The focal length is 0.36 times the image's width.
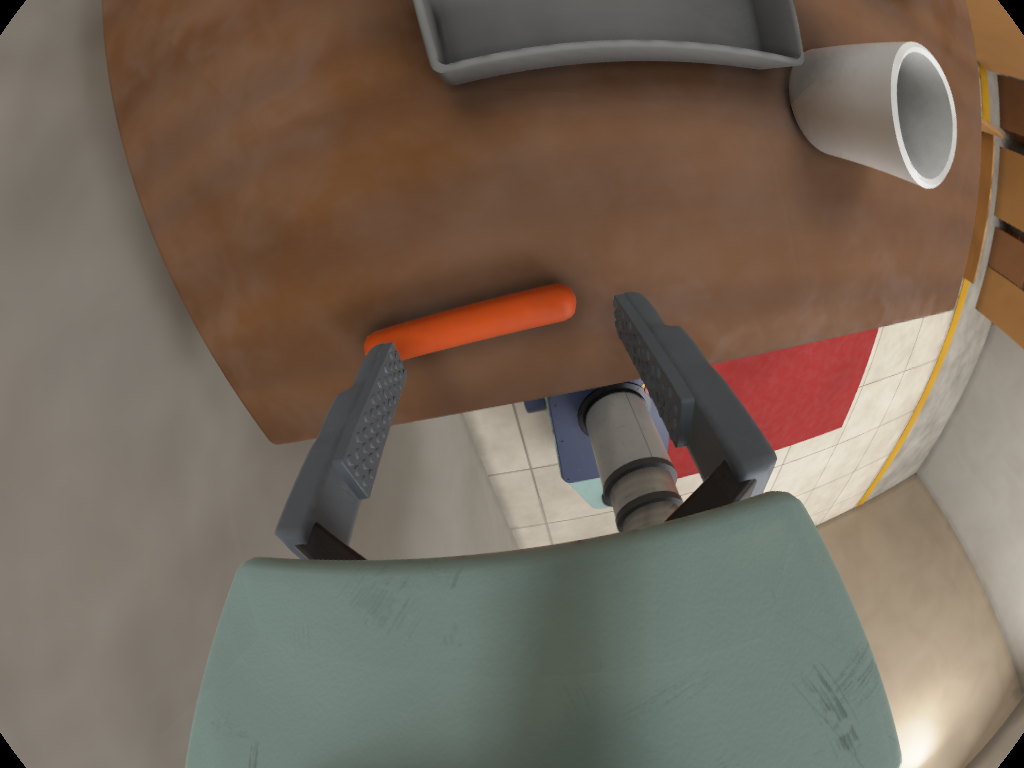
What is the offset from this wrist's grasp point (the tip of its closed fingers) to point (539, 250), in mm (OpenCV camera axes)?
(14, -39, 19)

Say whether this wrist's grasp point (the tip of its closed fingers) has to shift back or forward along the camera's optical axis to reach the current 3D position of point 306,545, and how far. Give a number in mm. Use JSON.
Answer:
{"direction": "back", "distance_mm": 67}

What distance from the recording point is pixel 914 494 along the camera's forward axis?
183.2cm

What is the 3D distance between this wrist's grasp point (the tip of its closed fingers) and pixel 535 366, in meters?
0.057

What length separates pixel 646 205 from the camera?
0.459 feet

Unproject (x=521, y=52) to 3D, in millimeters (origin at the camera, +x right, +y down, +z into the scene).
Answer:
(3, -101, 82)

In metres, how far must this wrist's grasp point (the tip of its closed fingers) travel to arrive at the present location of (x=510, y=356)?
0.050

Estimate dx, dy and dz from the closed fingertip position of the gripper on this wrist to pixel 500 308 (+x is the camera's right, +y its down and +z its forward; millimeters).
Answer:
(-2, -14, 20)

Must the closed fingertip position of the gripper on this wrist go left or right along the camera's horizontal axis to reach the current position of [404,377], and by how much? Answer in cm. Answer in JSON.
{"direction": "left", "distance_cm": 3.8}

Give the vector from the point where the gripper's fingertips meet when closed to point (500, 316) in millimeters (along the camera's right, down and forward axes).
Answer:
(-2, -10, 20)

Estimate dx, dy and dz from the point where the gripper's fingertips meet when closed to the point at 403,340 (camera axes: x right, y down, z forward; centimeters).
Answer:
(-4.5, -0.1, 2.5)

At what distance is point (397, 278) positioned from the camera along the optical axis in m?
0.157

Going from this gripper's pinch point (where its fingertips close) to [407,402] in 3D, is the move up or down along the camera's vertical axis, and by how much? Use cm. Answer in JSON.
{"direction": "down", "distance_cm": 2.8}

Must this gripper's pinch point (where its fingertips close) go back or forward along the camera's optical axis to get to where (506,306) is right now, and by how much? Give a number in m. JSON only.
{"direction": "forward", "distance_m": 0.019}

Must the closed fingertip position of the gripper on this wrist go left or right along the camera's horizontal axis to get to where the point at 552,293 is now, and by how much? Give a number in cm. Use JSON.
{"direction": "right", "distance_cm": 1.9}

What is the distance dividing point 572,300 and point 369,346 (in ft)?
0.303

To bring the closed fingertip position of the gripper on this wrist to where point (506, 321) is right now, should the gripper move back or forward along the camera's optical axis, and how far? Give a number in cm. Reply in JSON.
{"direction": "forward", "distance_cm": 2.1}

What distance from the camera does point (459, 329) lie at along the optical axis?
15.6 centimetres

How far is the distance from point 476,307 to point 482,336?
0.042ft
